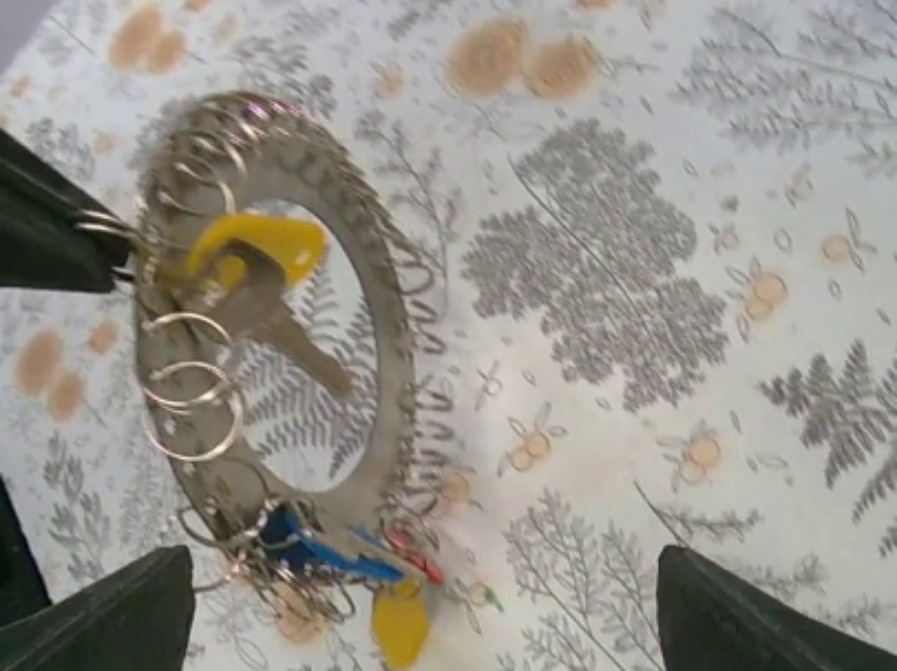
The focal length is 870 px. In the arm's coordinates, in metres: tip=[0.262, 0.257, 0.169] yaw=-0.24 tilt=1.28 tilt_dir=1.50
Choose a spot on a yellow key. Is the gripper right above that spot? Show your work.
Yellow key: at (400, 612)
Where the gripper would land: (672, 666)
Gap right in the picture ≈ -0.098 m
Gap up in the picture ≈ 0.025 m
Picture right, in the arm's axes = (cos(yaw), sin(yaw)) = (cos(-0.24), sin(-0.24)) = (0.971, -0.238)
Picture up, in the arm's axes = (-sin(yaw), cos(yaw)) = (0.238, 0.971)
Move = gap right × picture right + gap up × picture up = -0.098 × (0.971, -0.238) + 0.025 × (0.238, 0.971) = (-0.089, 0.048) m
New position = tip + move = (0.262, 0.257) + (-0.089, 0.048) = (0.173, 0.305) m
Distance to move = √((-0.089)² + 0.048²) = 0.101 m
Lined up (within 0.02 m)? 0.101 ≥ 0.02, so no
